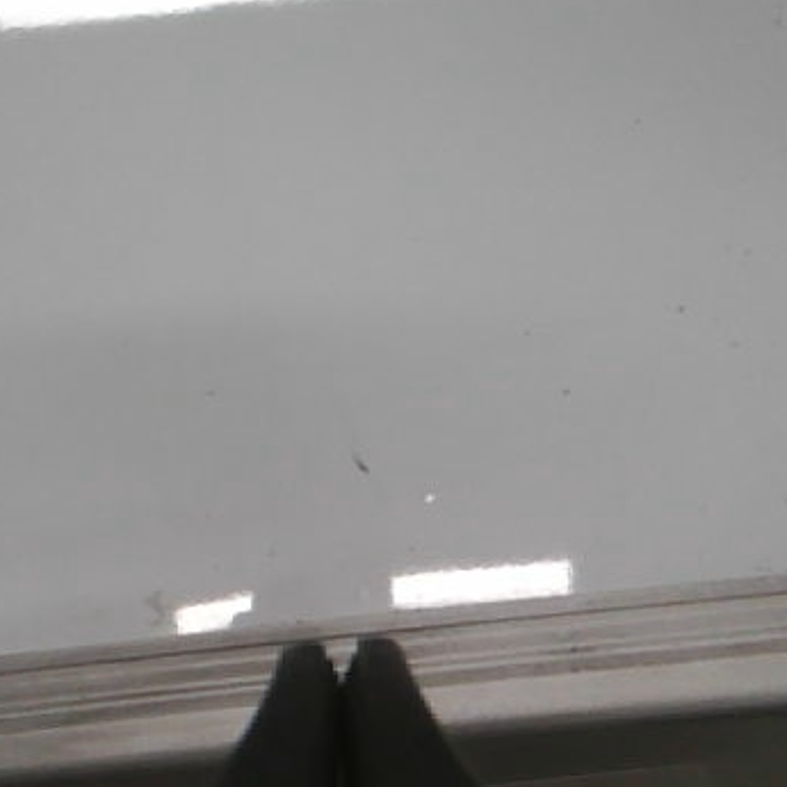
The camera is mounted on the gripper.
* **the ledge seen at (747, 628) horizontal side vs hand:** Right.
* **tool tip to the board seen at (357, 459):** 8 centimetres.
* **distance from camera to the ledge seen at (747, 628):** 17 centimetres.
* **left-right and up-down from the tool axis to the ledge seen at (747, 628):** Right by 6 centimetres, down by 2 centimetres.
